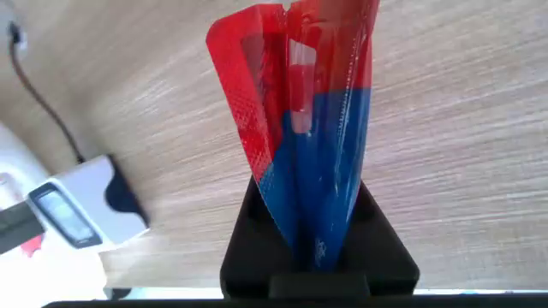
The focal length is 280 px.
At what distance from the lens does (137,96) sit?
290 millimetres

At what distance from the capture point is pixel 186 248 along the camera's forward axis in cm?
34.7

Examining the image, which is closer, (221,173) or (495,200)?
(495,200)

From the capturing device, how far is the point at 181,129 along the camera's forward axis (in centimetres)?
27.8

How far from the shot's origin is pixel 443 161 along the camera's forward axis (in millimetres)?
187

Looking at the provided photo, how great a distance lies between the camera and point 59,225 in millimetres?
334

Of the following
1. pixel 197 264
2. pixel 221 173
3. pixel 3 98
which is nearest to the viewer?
pixel 221 173

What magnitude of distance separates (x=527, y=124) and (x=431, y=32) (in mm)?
77

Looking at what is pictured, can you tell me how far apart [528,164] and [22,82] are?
552mm

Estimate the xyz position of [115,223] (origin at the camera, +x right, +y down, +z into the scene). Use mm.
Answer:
(-184, 82, 321)

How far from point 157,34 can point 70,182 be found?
0.185m

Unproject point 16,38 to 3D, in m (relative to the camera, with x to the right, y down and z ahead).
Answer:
(-0.321, -0.144, 0.345)

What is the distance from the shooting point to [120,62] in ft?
0.930

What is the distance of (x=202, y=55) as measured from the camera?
237mm

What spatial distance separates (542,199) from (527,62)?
0.086 m

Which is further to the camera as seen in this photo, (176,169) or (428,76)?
(176,169)

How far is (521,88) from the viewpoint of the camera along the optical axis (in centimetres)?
15.7
